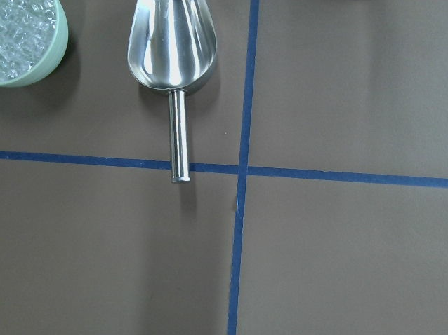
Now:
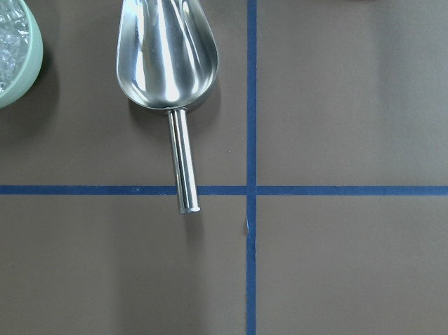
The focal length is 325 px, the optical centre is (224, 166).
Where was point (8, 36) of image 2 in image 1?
[40, 22]
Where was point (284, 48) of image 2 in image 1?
[282, 41]
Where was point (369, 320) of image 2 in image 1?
[346, 300]
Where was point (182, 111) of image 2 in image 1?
[181, 92]
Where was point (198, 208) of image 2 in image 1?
[188, 178]
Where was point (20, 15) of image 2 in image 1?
[51, 5]
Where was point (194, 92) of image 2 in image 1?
[194, 77]
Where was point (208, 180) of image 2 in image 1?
[204, 158]
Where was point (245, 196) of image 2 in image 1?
[237, 175]
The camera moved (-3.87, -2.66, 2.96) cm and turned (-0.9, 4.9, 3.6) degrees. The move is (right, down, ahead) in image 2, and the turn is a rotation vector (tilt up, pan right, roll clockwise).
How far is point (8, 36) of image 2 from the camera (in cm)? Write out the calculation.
In image 1: (40, 22)
Lens distortion: small
Corrected for the turn = (40, 22) rotated by (0.9, -4.9, -3.6) degrees = (-10, 21)
Shift in x = -10 - 8 = -18 px
Pixels from centre = -10 - 224 = -234 px
Depth = (focal length * move right - pixels from centre * move ahead) / shift = (325 * (-3.87) - (-234) * 2.96) / (-18) = (-1257.75 - (-692.64)) / (-18) = -565.11 / (-18) = 31.4 cm
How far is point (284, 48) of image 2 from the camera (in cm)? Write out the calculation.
In image 1: (282, 41)
Lens distortion: small
Corrected for the turn = (282, 41) rotated by (0.9, -4.9, -3.6) degrees = (246, 34)
Shift in x = 246 - 284 = -38 px
Pixels from centre = 246 - 224 = 22 px
Depth = (focal length * move right - pixels from centre * move ahead) / shift = (325 * (-3.87) - 22 * 2.96) / (-38) = (-1257.75 - 65.12) / (-38) = -1322.87 / (-38) = 34.8 cm
